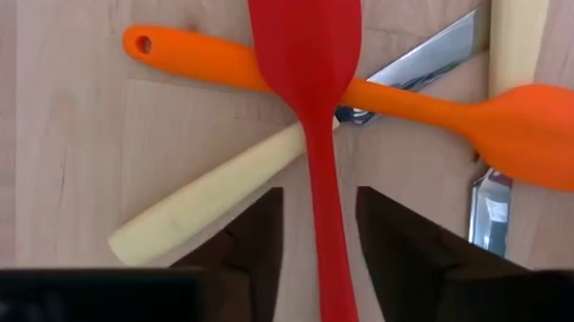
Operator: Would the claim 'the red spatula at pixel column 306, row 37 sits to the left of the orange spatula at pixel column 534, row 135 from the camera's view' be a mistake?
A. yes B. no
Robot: B
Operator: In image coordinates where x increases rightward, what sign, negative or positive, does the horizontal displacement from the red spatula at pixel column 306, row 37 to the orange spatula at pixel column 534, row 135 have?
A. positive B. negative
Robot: A
